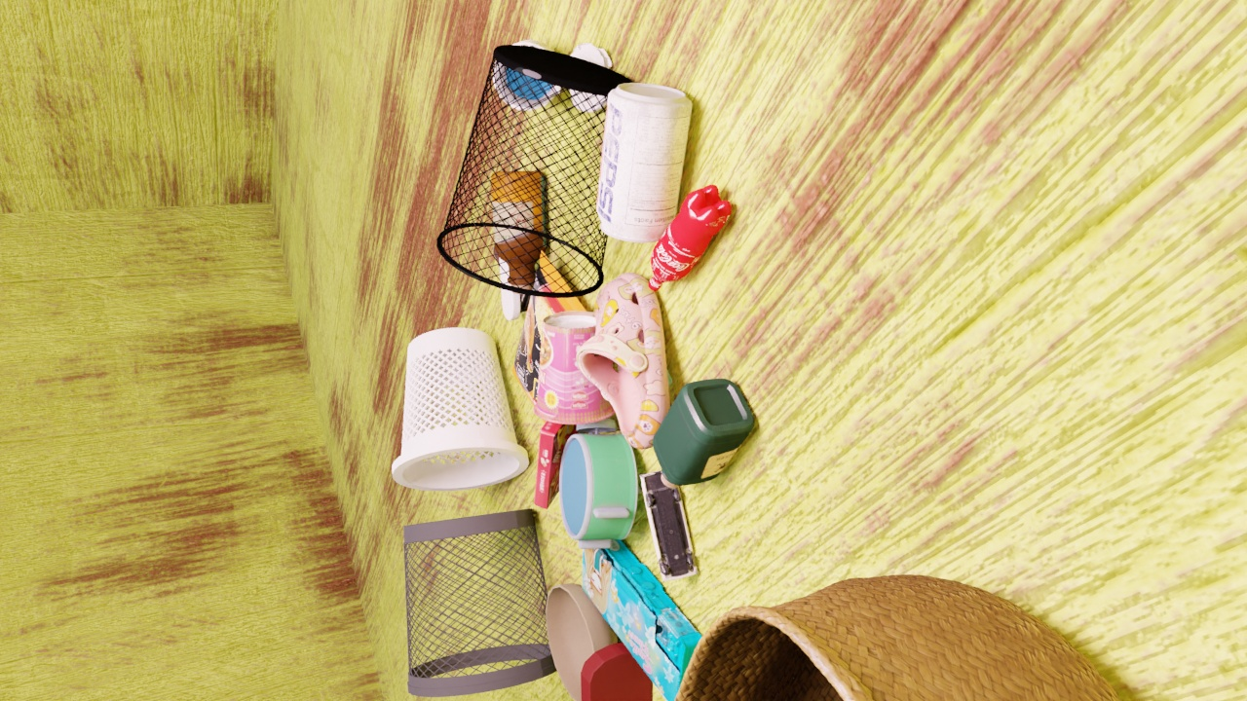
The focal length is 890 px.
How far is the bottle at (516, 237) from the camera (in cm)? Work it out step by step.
Opposite edges: (516, 170), (518, 287)
Physical size: about 15.1 cm
Size in pixels = sqrt((518 - 516)^2 + (287 - 170)^2) = 117 px
Distance = focal length * physical size / size in pixels = 890 * 15.1 / 117 = 114.9 cm
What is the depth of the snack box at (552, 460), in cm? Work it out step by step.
Opposite edges: (560, 424), (536, 506)
Physical size: about 10.5 cm
Size in pixels = sqrt((560 - 536)^2 + (506 - 424)^2) = 85 px
Distance = focal length * physical size / size in pixels = 890 * 10.5 / 85 = 109.9 cm
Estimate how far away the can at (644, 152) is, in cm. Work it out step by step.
Opposite edges: (652, 84), (630, 242)
Physical size: about 15.1 cm
Size in pixels = sqrt((652 - 630)^2 + (242 - 84)^2) = 160 px
Distance = focal length * physical size / size in pixels = 890 * 15.1 / 160 = 84.0 cm
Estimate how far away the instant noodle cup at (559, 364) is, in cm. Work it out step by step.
Opposite edges: (556, 312), (577, 425)
Physical size: about 13.0 cm
Size in pixels = sqrt((577 - 556)^2 + (425 - 312)^2) = 115 px
Distance = focal length * physical size / size in pixels = 890 * 13.0 / 115 = 100.6 cm
